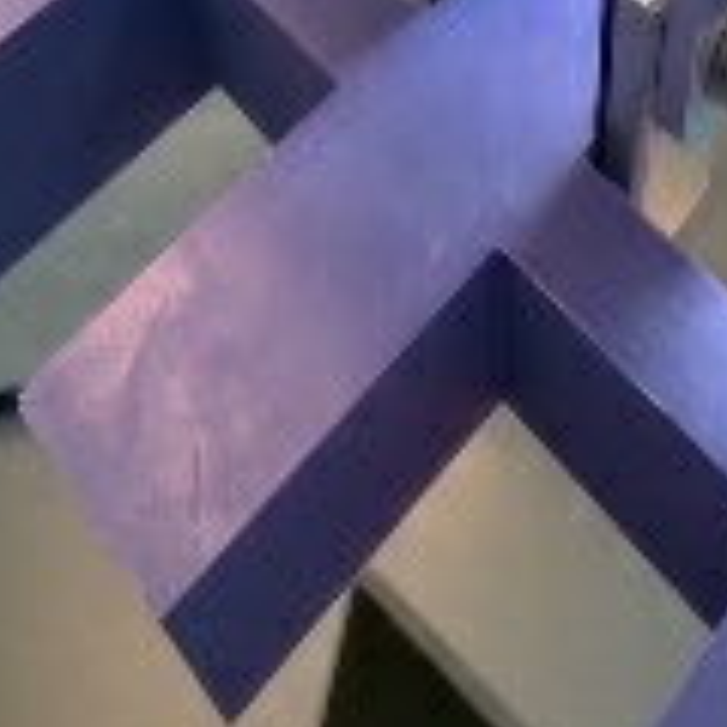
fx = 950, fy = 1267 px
Question: Next: depth of the point at <505, 645> minus depth of the point at <560, 227>. (Unit: millimeters)
Answer: 193

Question: Next: depth of the point at <160, 27> minus depth of the point at <336, 45>. (Unit: millimeters)
Answer: 28

Question: Next: depth of the point at <530, 457> minus depth of the point at <530, 215>. (Unit: millimeters)
Answer: 292

Question: Estimate how far from the lens the point at <160, 402> is. (Unit: millimeters)
Answer: 113

Question: Estimate, in the real 3D scene, the distance from the point at <160, 402> to the point at <530, 457>. (Unit: millimeters)
Answer: 313

